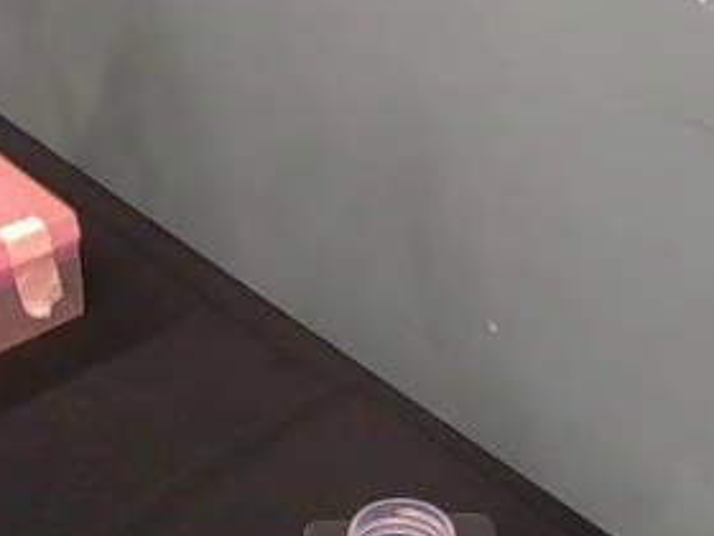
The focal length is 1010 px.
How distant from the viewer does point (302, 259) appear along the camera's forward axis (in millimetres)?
1068

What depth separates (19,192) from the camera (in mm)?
444

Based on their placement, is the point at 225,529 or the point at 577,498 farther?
the point at 577,498

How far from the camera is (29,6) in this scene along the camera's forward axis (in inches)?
50.16

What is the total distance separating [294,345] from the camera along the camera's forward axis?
1.483 feet

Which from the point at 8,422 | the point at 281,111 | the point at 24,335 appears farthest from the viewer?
the point at 281,111

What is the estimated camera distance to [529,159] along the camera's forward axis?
2.567 feet

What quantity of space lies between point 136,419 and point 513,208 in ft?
1.54

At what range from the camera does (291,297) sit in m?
1.11

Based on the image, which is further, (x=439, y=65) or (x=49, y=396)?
(x=439, y=65)

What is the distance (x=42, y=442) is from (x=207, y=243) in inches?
31.69

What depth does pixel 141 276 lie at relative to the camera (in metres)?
0.48

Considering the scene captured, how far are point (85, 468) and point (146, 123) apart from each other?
0.84m

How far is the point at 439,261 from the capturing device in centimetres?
90.9

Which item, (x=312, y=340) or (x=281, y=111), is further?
(x=281, y=111)

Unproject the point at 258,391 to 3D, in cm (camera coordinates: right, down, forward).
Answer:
(-4.1, 5.2, 42.8)

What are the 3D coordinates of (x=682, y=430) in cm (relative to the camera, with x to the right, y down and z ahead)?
(25.2, 12.5, 78.9)

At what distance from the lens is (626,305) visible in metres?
0.78

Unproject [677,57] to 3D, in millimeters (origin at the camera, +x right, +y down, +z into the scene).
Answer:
(211, -139, 655)

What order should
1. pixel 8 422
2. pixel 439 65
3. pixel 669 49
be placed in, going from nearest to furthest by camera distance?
pixel 8 422
pixel 669 49
pixel 439 65

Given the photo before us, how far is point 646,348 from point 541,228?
122 millimetres

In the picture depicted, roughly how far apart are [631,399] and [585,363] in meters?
0.05

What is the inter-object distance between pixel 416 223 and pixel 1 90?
2.704ft
